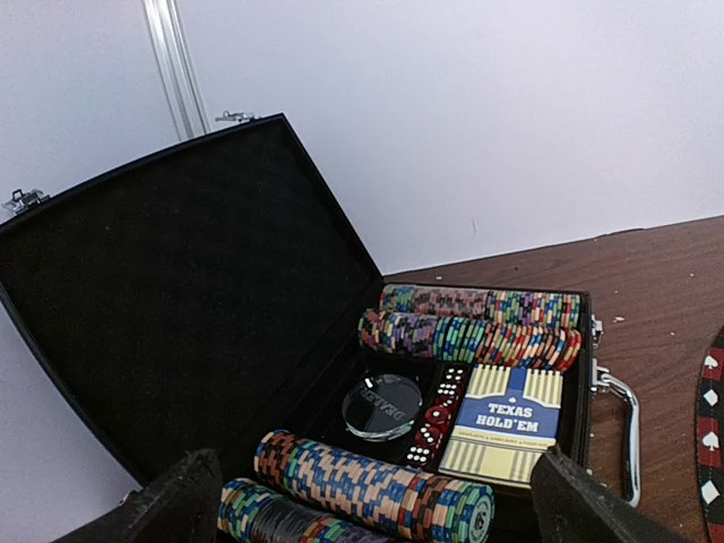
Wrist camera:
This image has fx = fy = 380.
Q1. With x increasing rightward, is the step dx from the image centre to the black case at (187,291) positive?
A1. no

Q2. If this photo were rotated a quarter turn anticlockwise, which part would the metal handle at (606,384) end up in, bottom or top?
A2. top

